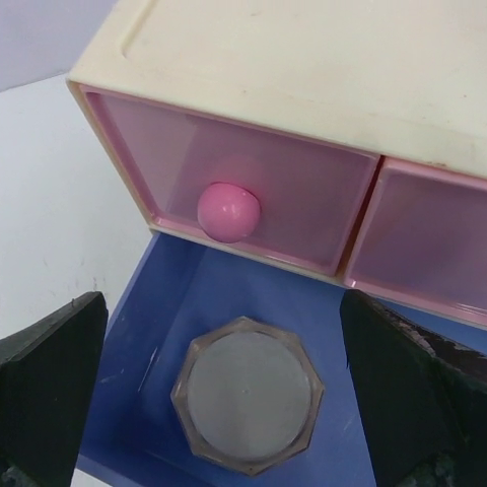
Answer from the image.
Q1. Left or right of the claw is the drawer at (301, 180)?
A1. Right, no doubt.

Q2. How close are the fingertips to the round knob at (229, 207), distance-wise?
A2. About 0.036 m straight-line.

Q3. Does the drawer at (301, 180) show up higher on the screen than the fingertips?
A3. Yes.

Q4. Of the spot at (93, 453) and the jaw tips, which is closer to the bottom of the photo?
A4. The spot at (93, 453) is nearer the bottom of the photo than the jaw tips.

